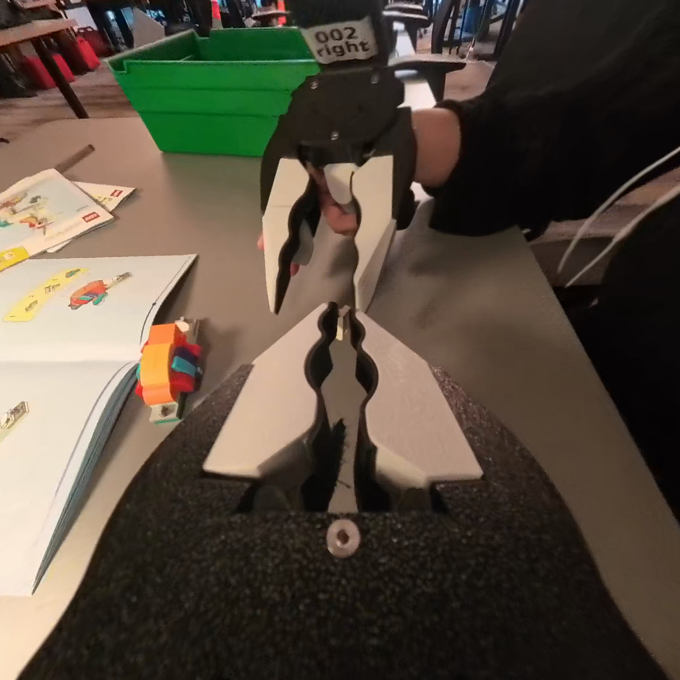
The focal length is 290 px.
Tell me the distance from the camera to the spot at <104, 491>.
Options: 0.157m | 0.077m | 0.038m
0.157m
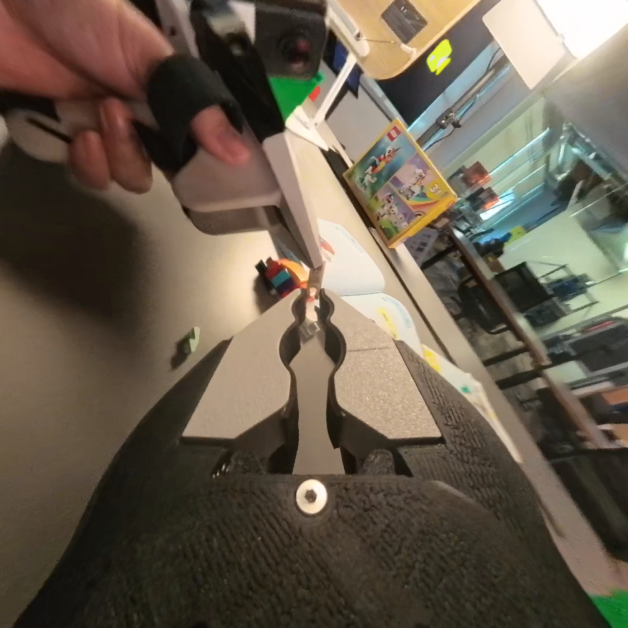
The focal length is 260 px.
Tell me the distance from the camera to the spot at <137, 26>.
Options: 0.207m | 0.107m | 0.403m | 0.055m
0.107m
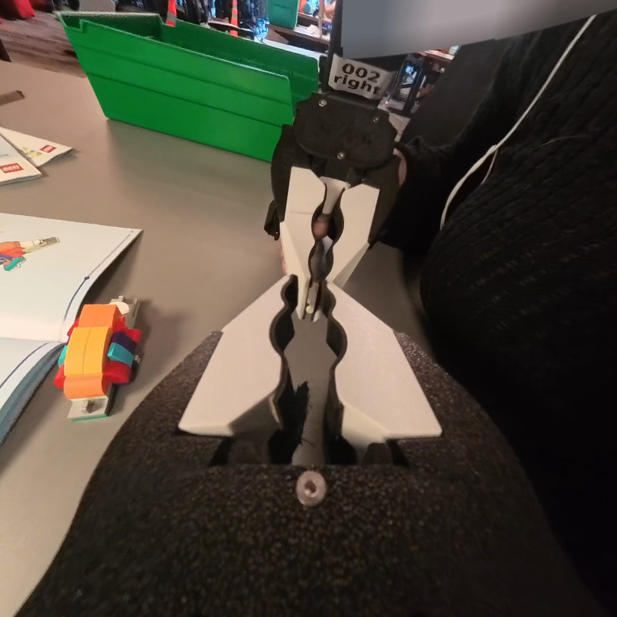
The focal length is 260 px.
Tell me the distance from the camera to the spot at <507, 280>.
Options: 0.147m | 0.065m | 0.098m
0.147m
